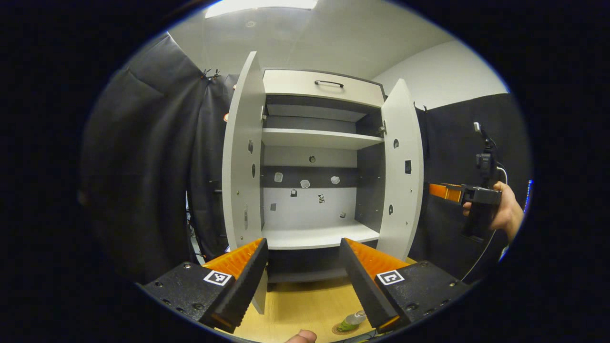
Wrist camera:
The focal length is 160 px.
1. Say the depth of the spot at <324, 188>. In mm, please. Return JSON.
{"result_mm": 753}
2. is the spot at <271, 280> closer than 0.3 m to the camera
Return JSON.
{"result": false}
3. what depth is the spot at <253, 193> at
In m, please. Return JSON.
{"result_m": 0.361}
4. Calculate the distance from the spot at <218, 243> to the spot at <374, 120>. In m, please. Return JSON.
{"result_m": 1.117}
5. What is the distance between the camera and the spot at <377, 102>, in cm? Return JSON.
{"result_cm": 49.6}
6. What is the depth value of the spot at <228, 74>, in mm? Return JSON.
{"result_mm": 697}
